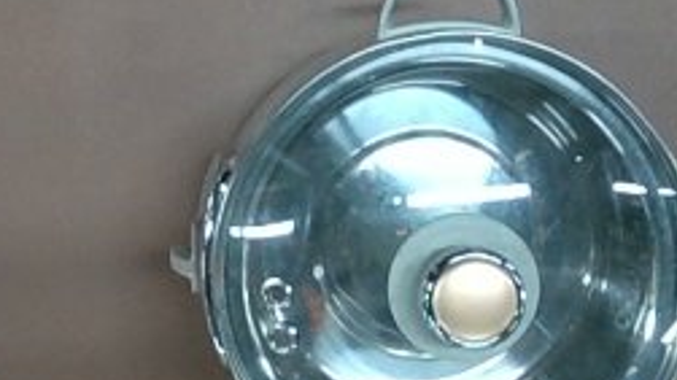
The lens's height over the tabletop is 0.639 metres.
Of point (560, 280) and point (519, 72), point (560, 280) is lower.
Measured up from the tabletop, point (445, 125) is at 0.044 metres.
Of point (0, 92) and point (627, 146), point (627, 146) is higher.
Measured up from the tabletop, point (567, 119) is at 0.089 metres.
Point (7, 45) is 0.000 metres above the tabletop.
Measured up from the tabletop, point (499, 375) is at 0.056 metres.
